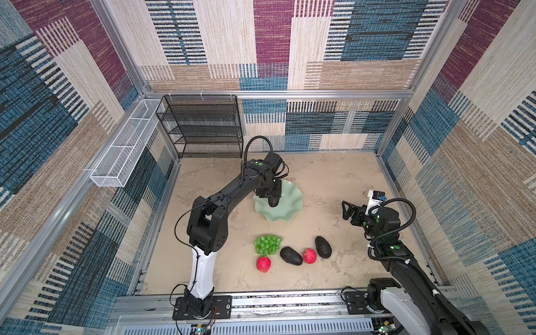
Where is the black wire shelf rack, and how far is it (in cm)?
(208, 126), 112.3 cm
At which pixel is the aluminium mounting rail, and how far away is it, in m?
(318, 304), 0.769 m
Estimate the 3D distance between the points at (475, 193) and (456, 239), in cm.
18.9
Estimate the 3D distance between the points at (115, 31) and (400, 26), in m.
1.029
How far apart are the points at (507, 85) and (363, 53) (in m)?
0.458
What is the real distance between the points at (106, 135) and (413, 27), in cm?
118.2
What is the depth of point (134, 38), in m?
0.790
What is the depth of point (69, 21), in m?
0.608
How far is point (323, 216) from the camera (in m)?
0.995
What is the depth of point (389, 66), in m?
0.896
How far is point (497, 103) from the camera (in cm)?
61.2
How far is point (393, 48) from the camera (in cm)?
83.9
